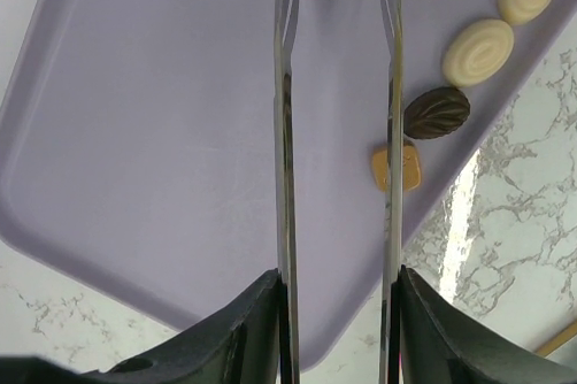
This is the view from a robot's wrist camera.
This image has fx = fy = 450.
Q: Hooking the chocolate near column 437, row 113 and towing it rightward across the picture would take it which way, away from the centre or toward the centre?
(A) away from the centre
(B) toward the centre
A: (A) away from the centre
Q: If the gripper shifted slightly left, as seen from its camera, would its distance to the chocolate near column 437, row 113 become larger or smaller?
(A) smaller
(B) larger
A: (B) larger
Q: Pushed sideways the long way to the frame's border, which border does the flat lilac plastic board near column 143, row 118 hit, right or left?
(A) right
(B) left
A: (A) right
